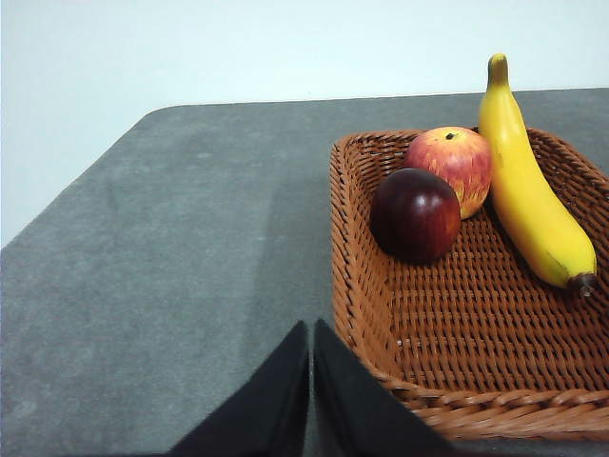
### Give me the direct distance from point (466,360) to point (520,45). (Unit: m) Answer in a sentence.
The direct distance between point (466,360) and point (520,45) works out to 0.583 meters.

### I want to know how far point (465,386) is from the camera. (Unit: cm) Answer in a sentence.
The distance from the camera to point (465,386) is 23.3 centimeters.

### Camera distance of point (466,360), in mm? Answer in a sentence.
Along the camera's viewing axis, point (466,360) is 246 millimeters out.

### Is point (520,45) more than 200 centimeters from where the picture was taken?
No.

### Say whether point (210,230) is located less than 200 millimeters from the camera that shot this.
No.

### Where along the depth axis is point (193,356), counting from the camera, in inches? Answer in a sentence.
Along the camera's viewing axis, point (193,356) is 10.5 inches out.

